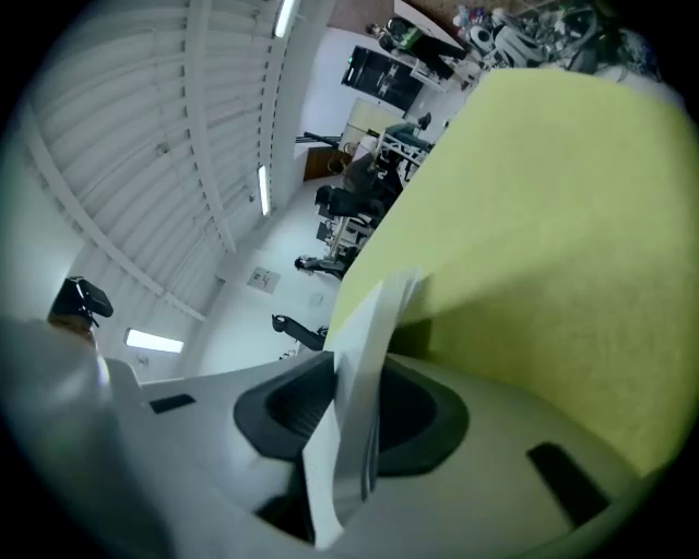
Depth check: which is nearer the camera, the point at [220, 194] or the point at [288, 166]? the point at [220, 194]
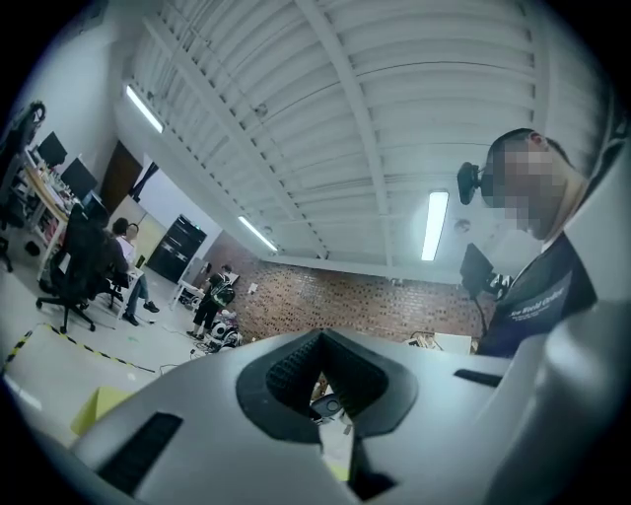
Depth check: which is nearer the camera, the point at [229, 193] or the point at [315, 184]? the point at [315, 184]
